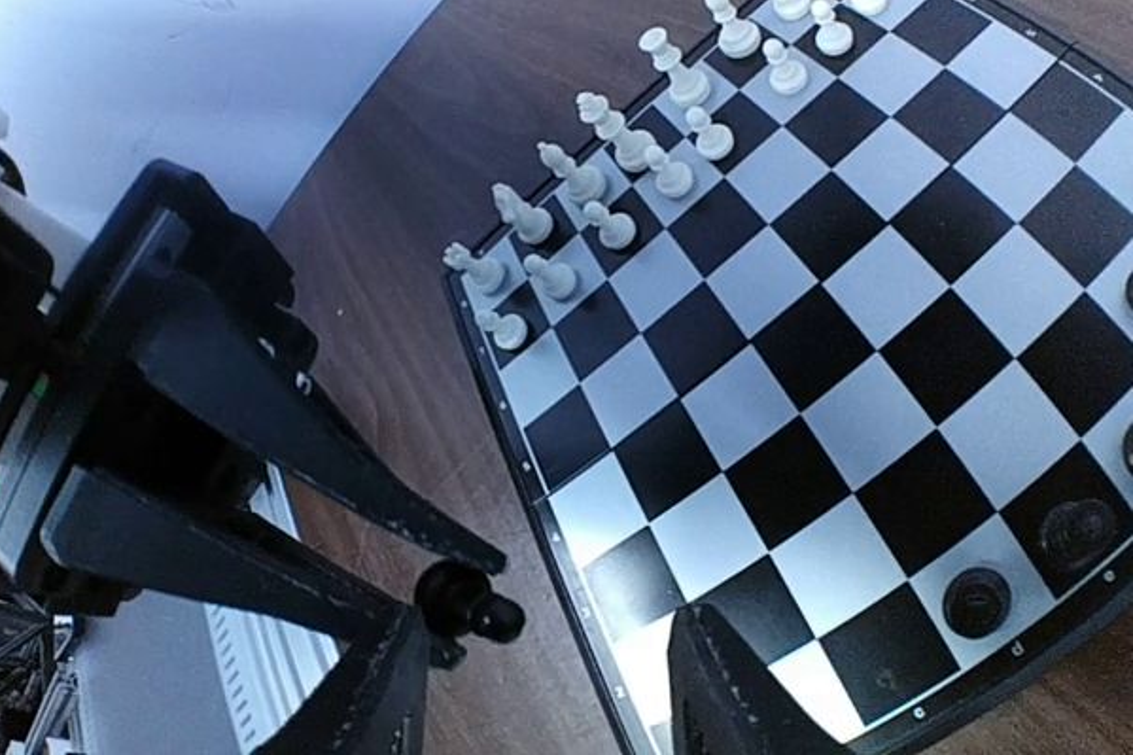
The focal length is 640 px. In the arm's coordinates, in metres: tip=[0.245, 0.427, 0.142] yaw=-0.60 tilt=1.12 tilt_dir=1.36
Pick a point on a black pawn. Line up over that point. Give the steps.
Black pawn: pixel (978, 593)
Spot straight below the gripper: (775, 634)
Gap right in the picture ≈ 0.062 m
Gap up in the picture ≈ -0.001 m
Picture right, in the arm's axes = (cos(yaw), sin(yaw)) = (cos(-0.60), sin(-0.60)) = (0.825, -0.565)
Picture up, in the arm's axes = (-sin(yaw), cos(yaw)) = (0.565, 0.825)
Move = gap right × picture right + gap up × picture up = 0.062 × (0.825, -0.565) + (-0.001) × (0.565, 0.825) = (0.051, -0.036) m
Target = tip + move = (0.245, 0.427) + (0.051, -0.036) = (0.296, 0.391) m
Length of the move = √(0.051² + (-0.036)²) = 0.062 m
Lined up to begin with (within 0.02 m)? 0.062 ≥ 0.02, so no
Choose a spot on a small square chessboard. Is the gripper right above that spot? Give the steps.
Small square chessboard: pixel (833, 394)
Spot straight below the gripper: (775, 634)
Gap right in the picture ≈ 0.031 m
Gap up in the picture ≈ 0.070 m
Picture right, in the arm's axes = (cos(yaw), sin(yaw)) = (cos(-0.60), sin(-0.60)) = (0.825, -0.565)
Picture up, in the arm's axes = (-sin(yaw), cos(yaw)) = (0.565, 0.825)
Move = gap right × picture right + gap up × picture up = 0.031 × (0.825, -0.565) + 0.070 × (0.565, 0.825) = (0.065, 0.040) m
Target = tip + move = (0.245, 0.427) + (0.065, 0.040) = (0.310, 0.467) m
Length of the move = √(0.065² + 0.040²) = 0.076 m
Lined up (within 0.02 m)? 0.076 ≥ 0.02, so no
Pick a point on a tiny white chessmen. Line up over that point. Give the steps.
Tiny white chessmen: pixel (689, 91)
Spot straight below the gripper: (775, 634)
Gap right in the picture ≈ 0.010 m, ignoring height (the point only appears left of the landing spot because of the viewpoint)
Gap up in the picture ≈ 0.214 m
Picture right, in the arm's axes = (cos(yaw), sin(yaw)) = (cos(-0.60), sin(-0.60)) = (0.825, -0.565)
Picture up, in the arm's axes = (-sin(yaw), cos(yaw)) = (0.565, 0.825)
Move = gap right × picture right + gap up × picture up = 0.010 × (0.825, -0.565) + 0.214 × (0.565, 0.825) = (0.129, 0.171) m
Target = tip + move = (0.245, 0.427) + (0.129, 0.171) = (0.374, 0.598) m
Length of the move = √(0.129² + 0.171²) = 0.214 m
Lined up to begin with (within 0.02 m)? 0.214 ≥ 0.02, so no
